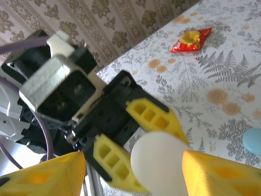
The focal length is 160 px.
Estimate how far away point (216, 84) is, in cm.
36.3
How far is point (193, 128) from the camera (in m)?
0.331
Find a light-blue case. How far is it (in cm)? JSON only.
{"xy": [252, 139], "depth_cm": 25.3}
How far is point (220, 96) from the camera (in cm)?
34.3
